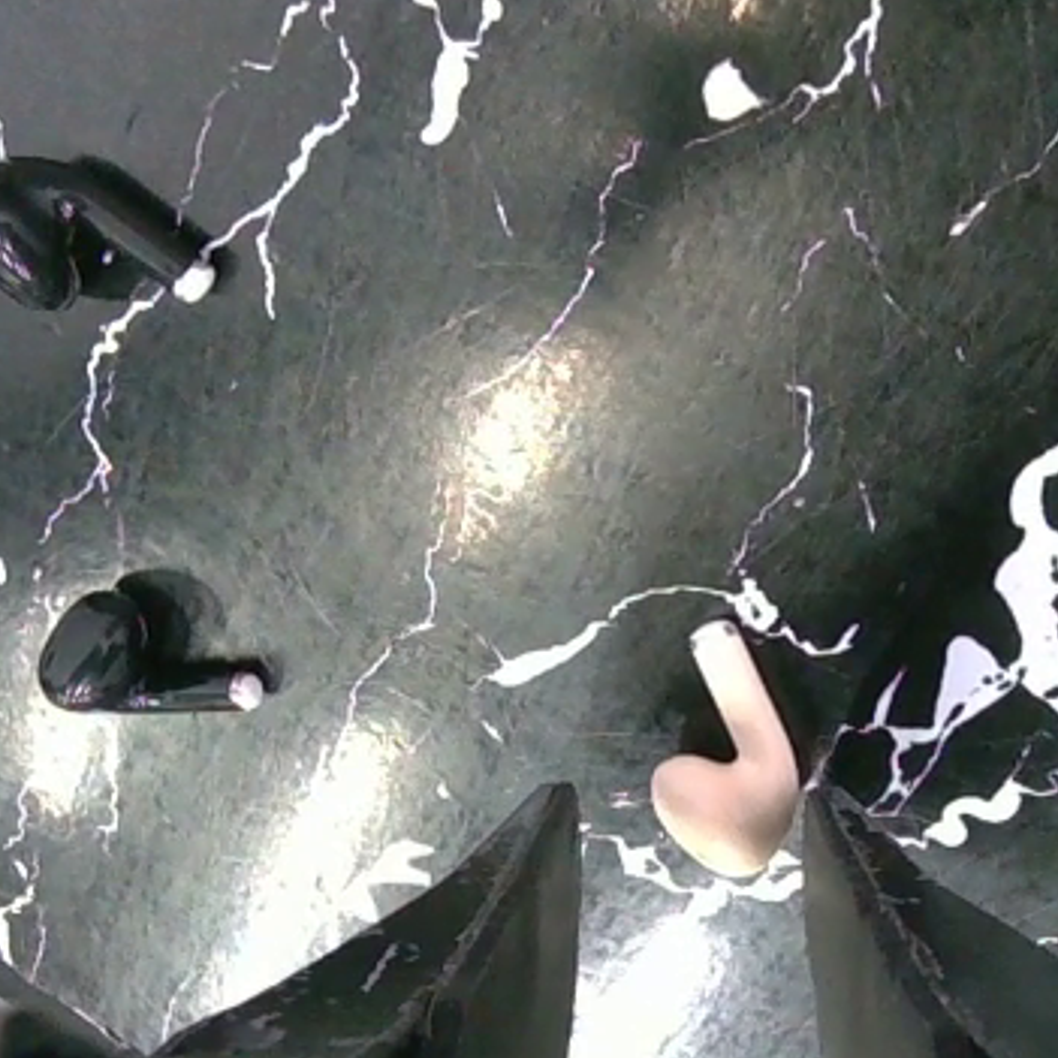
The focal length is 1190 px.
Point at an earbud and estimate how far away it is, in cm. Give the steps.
Location: (43, 224)
Endpoints: (82, 161), (82, 290)
Size in pixels = 290 - 161 = 129 px
Actual size: about 1.6 cm
Distance from the camera = focal length * actual size / size in pixels = 1190 * 1.6 / 129 = 14.8 cm
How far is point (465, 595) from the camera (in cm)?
15.8
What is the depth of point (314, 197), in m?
0.142
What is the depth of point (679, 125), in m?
0.126
